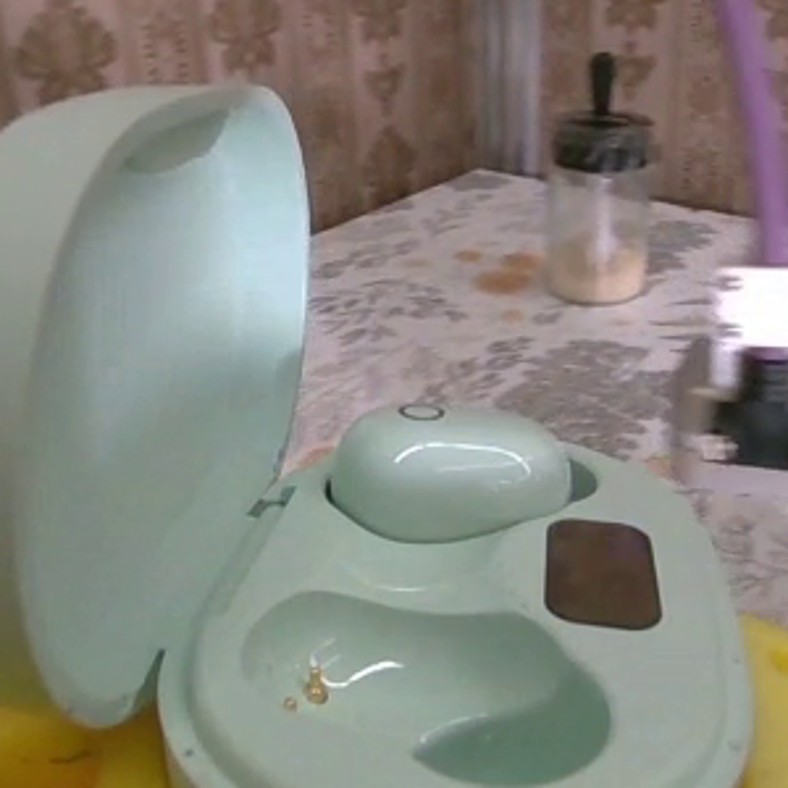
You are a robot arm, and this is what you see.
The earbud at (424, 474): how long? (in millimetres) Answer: approx. 21 millimetres
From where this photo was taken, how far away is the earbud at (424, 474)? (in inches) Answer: approx. 3.3 inches
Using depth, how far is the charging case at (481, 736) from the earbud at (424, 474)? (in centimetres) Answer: approx. 2.4 centimetres
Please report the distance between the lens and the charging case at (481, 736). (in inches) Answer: approx. 2.6 inches
